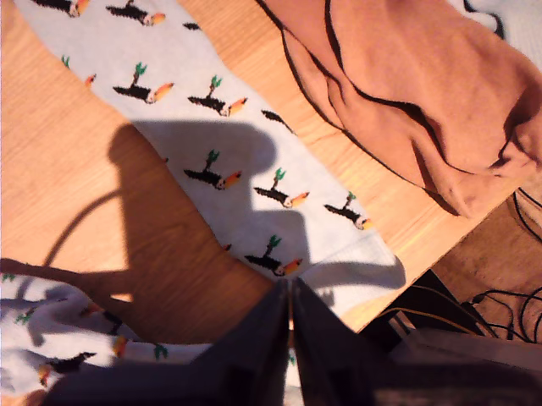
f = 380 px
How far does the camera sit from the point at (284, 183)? 221 mm
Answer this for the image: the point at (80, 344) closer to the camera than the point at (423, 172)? yes
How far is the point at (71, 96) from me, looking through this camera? 227 mm
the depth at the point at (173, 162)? 219 mm
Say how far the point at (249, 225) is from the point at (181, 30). 117 mm
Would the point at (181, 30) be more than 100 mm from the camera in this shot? yes
